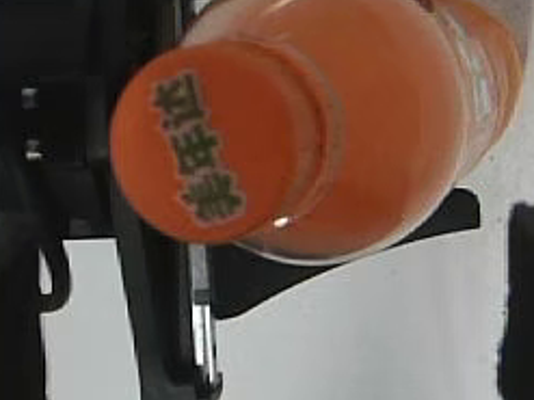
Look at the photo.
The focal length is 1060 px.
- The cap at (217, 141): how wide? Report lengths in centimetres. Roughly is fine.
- Around 3 cm across.
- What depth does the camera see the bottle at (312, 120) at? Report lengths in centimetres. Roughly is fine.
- 15 cm or so.
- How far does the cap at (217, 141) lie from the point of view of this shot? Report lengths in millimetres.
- The cap at (217, 141) sits about 145 mm away.
